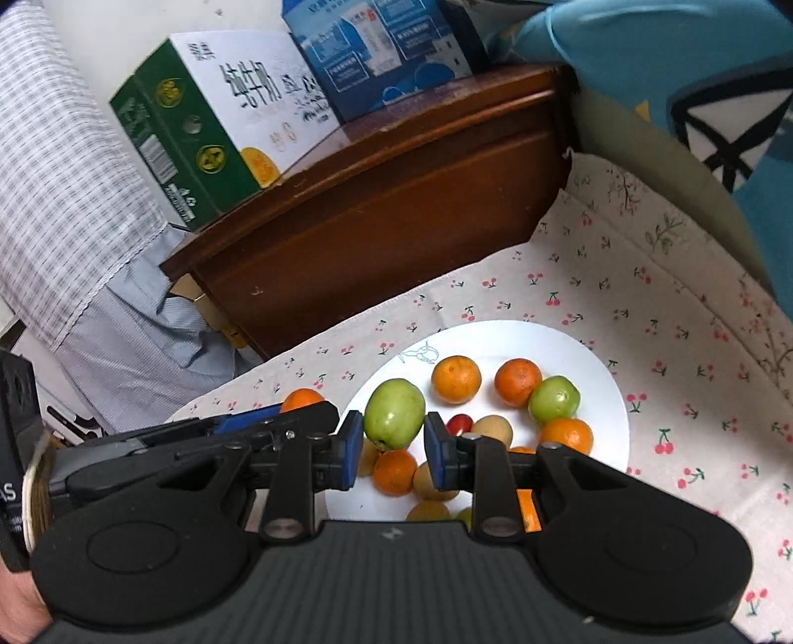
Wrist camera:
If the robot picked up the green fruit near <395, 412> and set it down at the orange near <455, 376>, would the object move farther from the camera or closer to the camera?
farther
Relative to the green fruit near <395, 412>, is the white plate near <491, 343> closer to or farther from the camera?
farther
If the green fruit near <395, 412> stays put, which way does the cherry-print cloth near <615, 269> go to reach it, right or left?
left
